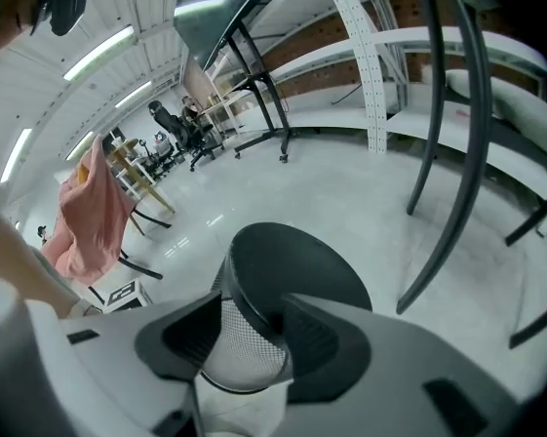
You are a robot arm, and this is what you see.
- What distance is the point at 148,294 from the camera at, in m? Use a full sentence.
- In this image, the depth of the point at 148,294 is roughly 0.556 meters.
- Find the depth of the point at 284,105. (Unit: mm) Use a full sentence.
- Along the camera's viewing axis, the point at 284,105 is 1667 millimeters out.
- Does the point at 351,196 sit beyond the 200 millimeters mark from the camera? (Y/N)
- Y.
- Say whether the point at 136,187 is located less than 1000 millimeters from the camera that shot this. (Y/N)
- N.
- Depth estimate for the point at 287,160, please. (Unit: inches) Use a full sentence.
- From the viewpoint of this photo, the point at 287,160 is 39.6 inches away.
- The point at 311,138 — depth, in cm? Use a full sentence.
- The camera is separated from the point at 311,138 by 118.4 centimeters.
